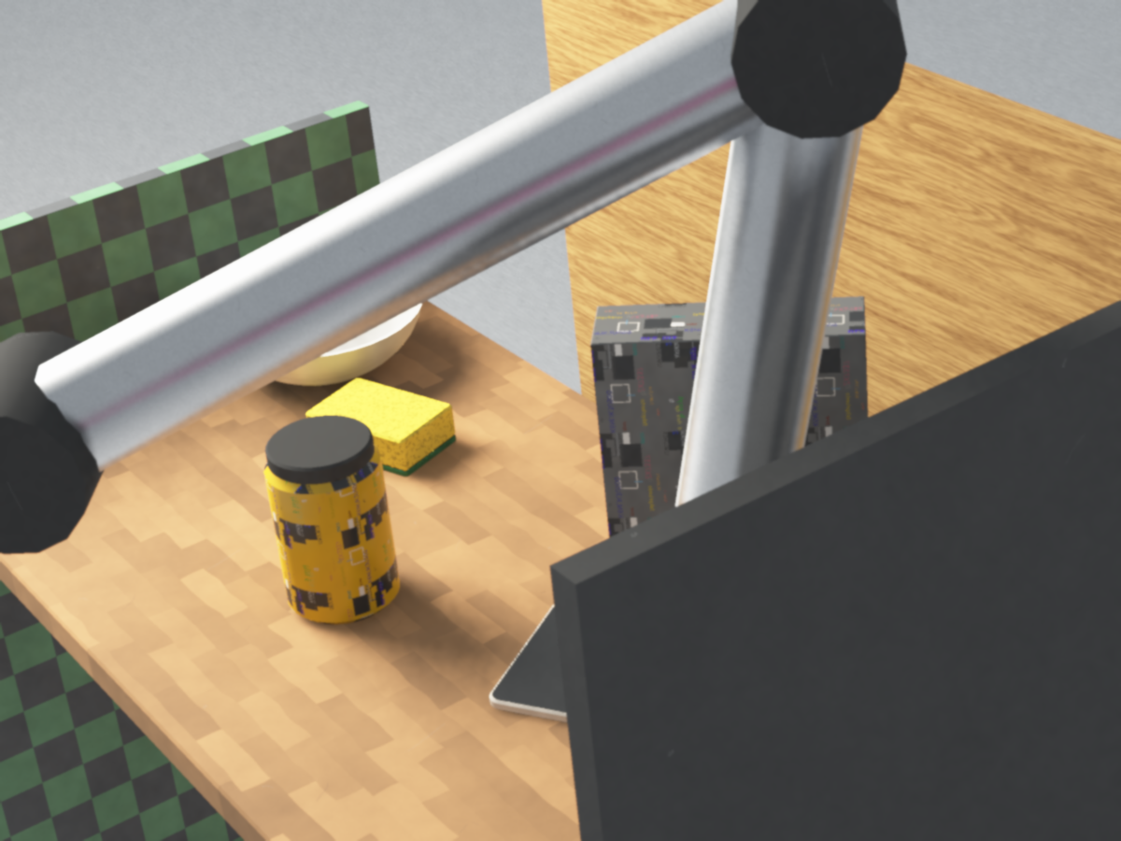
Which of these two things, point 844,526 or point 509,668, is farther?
point 509,668

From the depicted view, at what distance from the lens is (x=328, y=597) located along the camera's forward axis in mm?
1719

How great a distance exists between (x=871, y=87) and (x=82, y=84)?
14.077 ft

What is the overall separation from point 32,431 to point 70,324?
953 mm

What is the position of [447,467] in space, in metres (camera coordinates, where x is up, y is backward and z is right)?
(-0.040, -1.928, -0.096)

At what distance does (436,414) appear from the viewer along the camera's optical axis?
1.935m

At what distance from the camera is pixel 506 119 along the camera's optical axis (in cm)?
115.7

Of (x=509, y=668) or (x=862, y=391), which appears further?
(x=509, y=668)

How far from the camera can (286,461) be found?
167.9cm

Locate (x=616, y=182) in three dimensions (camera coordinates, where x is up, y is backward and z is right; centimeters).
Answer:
(12.0, -114.4, 2.8)

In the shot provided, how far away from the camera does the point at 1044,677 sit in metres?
1.205

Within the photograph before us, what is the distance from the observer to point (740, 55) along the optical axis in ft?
3.632

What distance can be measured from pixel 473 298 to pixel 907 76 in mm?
2229

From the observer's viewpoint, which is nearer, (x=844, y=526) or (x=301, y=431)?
(x=844, y=526)

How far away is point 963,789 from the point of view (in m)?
1.200

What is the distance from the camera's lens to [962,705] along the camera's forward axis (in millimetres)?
1172

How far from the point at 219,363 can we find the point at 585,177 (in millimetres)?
213
